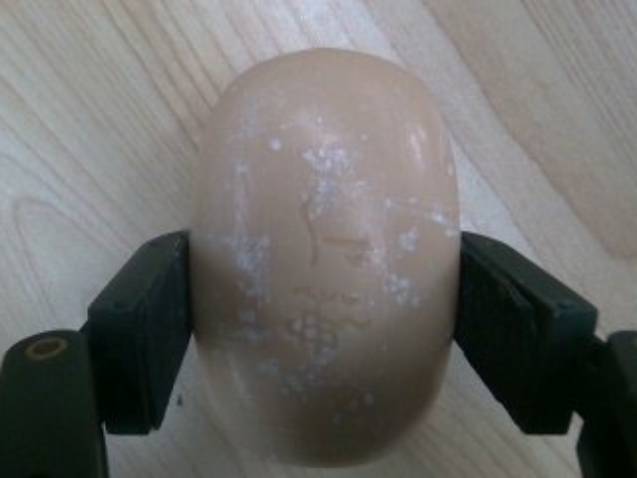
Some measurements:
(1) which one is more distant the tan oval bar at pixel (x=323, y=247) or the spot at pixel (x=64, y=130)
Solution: The spot at pixel (x=64, y=130)
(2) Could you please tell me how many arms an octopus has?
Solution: Eight arms.
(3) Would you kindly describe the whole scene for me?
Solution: A smooth, rounded tan object that looks like a bar of soap sits between two dark gripper fingers. It has whitish marks and faint characters on its surface. Beneath it is a light surface with a wood-grain pattern.
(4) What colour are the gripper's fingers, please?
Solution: The gripper's fingers are black.
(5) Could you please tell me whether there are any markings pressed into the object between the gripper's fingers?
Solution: Yes, there are some faint characters pressed into its surface.
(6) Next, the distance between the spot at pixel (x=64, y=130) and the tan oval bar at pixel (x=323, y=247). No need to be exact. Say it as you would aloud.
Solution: Seventy-eight millimetres
